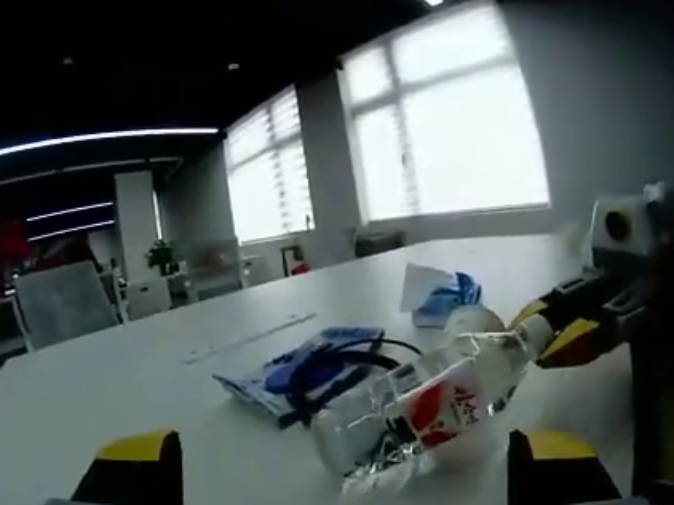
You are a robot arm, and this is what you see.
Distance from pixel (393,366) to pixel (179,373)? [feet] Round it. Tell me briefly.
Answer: It's about 1 foot.
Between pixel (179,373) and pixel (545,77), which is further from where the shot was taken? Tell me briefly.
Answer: Pixel (545,77) is the farther one.
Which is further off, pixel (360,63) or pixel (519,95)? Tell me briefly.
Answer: Pixel (360,63) is farther.
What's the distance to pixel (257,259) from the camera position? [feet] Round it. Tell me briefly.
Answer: Roughly 12 feet.
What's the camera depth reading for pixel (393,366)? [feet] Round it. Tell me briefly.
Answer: Estimated at 1 foot.
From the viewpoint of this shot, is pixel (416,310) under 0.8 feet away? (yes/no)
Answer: no
